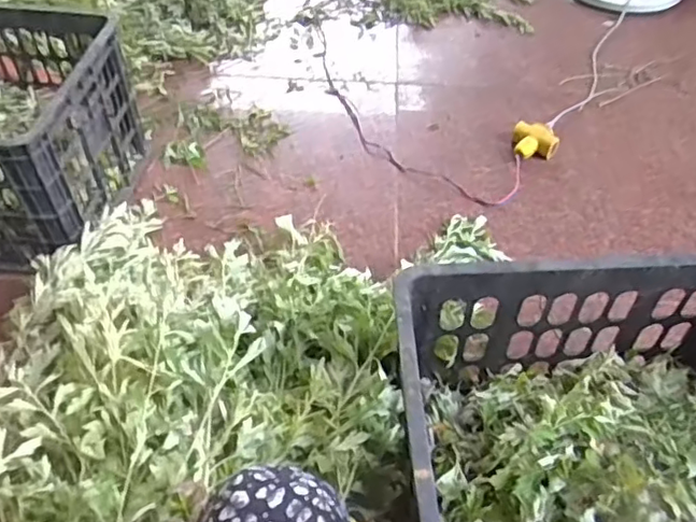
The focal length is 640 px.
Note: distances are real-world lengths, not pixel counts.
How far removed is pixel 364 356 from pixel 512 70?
901 mm

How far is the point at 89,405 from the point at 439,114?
0.901 metres

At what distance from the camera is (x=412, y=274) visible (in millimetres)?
694

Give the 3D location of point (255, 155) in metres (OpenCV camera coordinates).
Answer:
(-0.171, -0.197, 1.214)

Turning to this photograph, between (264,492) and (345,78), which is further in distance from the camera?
(345,78)

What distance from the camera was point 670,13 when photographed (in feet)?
5.267

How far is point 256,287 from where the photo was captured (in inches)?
33.75

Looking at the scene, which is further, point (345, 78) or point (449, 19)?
point (449, 19)

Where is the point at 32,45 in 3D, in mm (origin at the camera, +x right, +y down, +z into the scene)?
(-526, -360, 1110)

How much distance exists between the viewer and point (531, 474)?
66.3 centimetres

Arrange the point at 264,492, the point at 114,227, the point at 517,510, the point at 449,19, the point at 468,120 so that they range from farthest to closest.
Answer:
the point at 449,19 → the point at 468,120 → the point at 114,227 → the point at 517,510 → the point at 264,492

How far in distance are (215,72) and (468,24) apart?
0.613 metres

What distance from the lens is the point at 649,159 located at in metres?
1.203

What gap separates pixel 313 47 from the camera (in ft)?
4.804

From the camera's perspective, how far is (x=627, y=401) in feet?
2.519

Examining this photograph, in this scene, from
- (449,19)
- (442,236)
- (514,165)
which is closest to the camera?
(442,236)

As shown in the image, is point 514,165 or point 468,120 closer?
point 514,165

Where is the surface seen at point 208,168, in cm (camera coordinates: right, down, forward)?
(-25.2, -16.8, 118.6)

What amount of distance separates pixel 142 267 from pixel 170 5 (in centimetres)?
78.3

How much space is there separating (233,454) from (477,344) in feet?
1.224

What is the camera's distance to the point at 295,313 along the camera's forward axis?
33.32 inches

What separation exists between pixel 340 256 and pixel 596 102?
68.2 centimetres

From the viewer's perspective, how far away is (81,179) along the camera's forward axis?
986 mm
